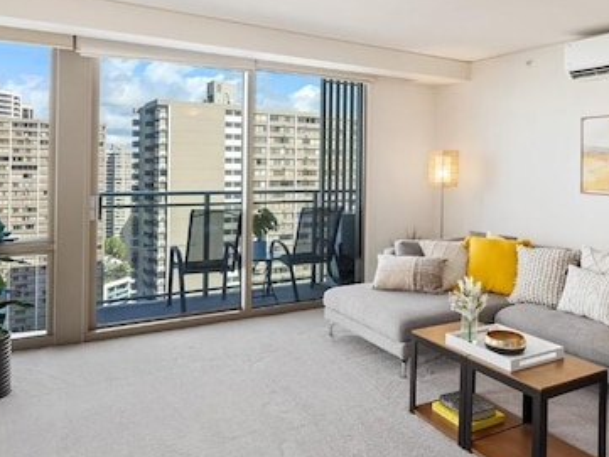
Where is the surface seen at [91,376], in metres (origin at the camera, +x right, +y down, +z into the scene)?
(-1.37, 0.98, 3.89)

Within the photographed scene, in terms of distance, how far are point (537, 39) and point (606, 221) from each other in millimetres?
1542

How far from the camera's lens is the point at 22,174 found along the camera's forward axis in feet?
15.0

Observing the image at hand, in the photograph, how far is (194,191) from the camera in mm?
5283

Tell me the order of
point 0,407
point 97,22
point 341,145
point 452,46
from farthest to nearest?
point 341,145 > point 452,46 > point 97,22 > point 0,407

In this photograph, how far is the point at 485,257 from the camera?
4462 mm

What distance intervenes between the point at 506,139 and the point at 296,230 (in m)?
2.20

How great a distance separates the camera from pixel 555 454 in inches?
101

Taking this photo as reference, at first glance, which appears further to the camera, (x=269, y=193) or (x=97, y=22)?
(x=269, y=193)

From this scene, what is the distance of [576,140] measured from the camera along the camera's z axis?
4.39 metres

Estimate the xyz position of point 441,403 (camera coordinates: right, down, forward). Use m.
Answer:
(0.75, 0.97, 3.04)

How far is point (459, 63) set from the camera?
5450 millimetres

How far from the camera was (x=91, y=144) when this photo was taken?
185 inches

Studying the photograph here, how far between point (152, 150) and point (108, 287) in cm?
122

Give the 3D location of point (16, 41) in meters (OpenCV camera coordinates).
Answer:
(-1.94, -1.26, 4.31)

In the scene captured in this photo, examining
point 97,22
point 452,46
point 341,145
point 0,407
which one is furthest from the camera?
point 341,145

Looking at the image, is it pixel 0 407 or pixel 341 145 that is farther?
pixel 341 145

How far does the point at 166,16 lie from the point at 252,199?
1694 mm

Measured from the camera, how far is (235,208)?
17.7 ft

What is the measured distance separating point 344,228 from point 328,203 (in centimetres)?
31

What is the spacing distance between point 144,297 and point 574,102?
159 inches

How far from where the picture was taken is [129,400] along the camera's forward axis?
137 inches

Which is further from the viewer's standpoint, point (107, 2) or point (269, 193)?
point (269, 193)
